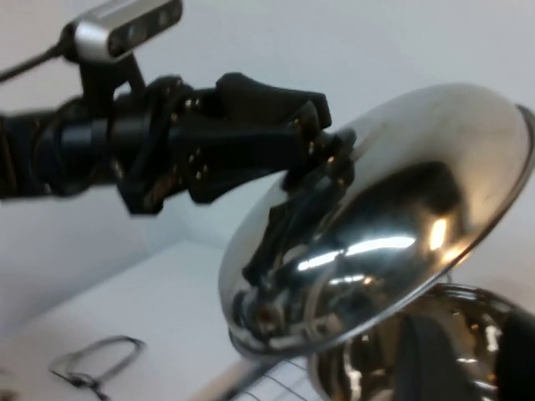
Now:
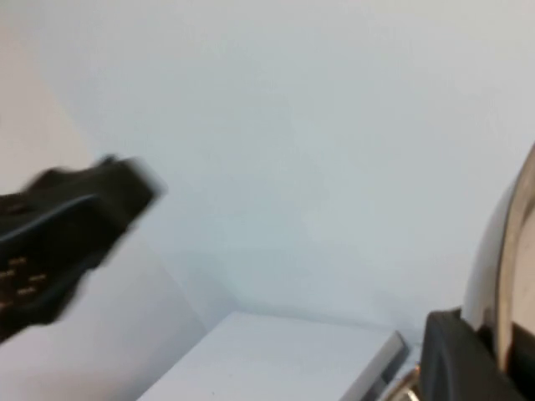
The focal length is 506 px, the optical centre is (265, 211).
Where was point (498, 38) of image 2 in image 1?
out of view
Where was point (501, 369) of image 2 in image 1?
on the gripper
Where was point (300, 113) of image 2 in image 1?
[308, 27]
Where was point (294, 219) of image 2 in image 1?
hidden
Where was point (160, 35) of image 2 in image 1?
out of view
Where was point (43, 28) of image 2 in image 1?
out of view
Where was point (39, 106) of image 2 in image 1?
out of view
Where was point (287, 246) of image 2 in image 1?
hidden
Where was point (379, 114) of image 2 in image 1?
[388, 42]
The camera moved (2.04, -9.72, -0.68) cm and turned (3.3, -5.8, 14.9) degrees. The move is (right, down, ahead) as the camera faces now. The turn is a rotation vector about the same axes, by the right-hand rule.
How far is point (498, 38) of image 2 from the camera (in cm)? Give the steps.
In image 1: out of view, so can't triangulate
Depth ≈ 50.2 cm
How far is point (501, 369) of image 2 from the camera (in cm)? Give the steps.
In image 1: it moves with the camera, so can't triangulate
Depth ≈ 9.1 cm
